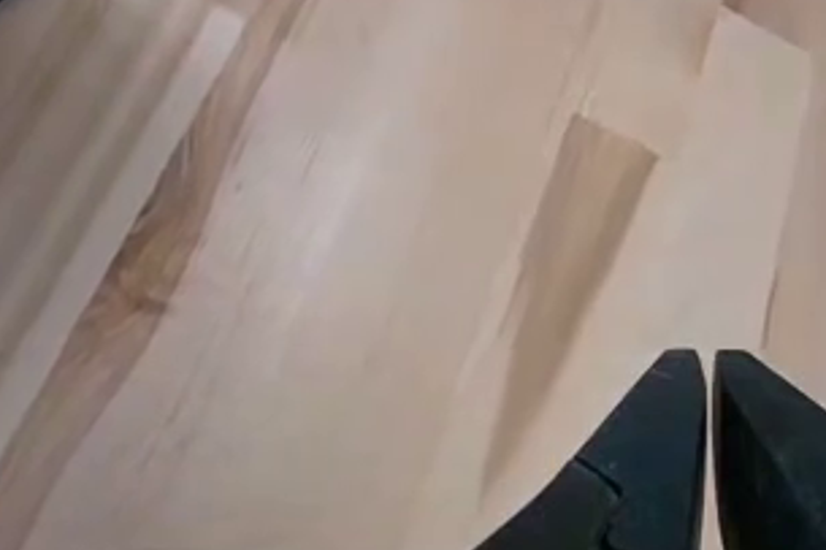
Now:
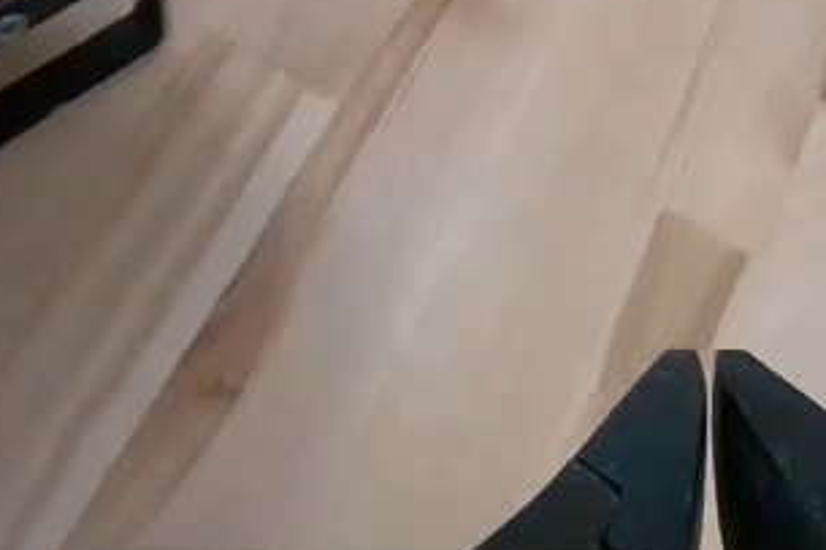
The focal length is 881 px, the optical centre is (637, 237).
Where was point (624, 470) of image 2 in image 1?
on the gripper
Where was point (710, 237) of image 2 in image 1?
[619, 140]
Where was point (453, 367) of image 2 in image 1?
[376, 271]
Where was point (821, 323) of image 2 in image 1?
[727, 219]
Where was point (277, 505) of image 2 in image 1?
[214, 406]
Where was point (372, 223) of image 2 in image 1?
[287, 136]
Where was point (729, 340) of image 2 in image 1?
[640, 236]
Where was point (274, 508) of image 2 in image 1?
[211, 409]
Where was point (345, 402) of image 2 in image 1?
[272, 308]
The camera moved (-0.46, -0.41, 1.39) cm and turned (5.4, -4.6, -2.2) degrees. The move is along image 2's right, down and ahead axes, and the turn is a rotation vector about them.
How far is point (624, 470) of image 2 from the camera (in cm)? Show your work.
In image 1: it moves with the camera, so can't triangulate
Depth ≈ 7.2 cm
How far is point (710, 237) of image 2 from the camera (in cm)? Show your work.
In image 1: (619, 140)
Lens distortion: small
Without the rotation = (619, 140) rotated by (-5.4, 4.6, 2.2) degrees = (692, 224)
Parallax in x = 692 − 710 = -18 px
Pixels from centre = 692 − 637 = 55 px
Depth = (focal length × move right − pixels from centre × move ahead) ÷ parallax = (881 × (-0.46) − 55 × 1.39) ÷ (-18) = (-405.26 − 76.45) ÷ (-18) = -481.71 ÷ (-18) = 26.8 cm
